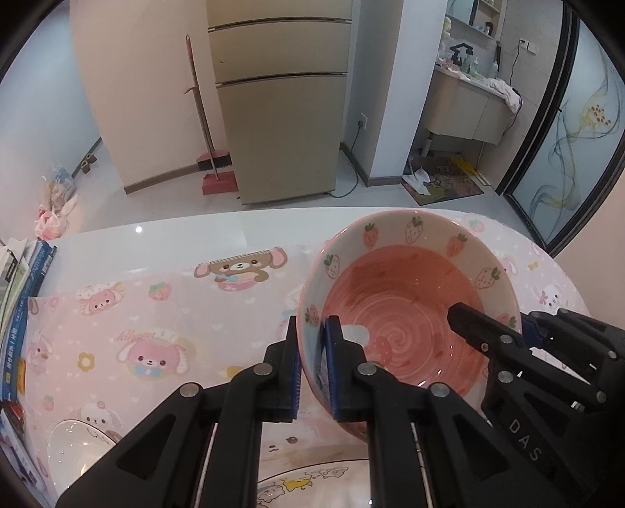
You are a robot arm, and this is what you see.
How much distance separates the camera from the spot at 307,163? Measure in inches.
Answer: 43.4in.
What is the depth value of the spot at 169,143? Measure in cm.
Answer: 117.8cm.
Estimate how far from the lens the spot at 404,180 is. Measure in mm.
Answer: 1447mm.
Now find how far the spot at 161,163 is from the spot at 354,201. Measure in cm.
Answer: 127.0cm.
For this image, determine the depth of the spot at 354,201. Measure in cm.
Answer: 132.4cm.
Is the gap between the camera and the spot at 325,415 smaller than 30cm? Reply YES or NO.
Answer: YES.
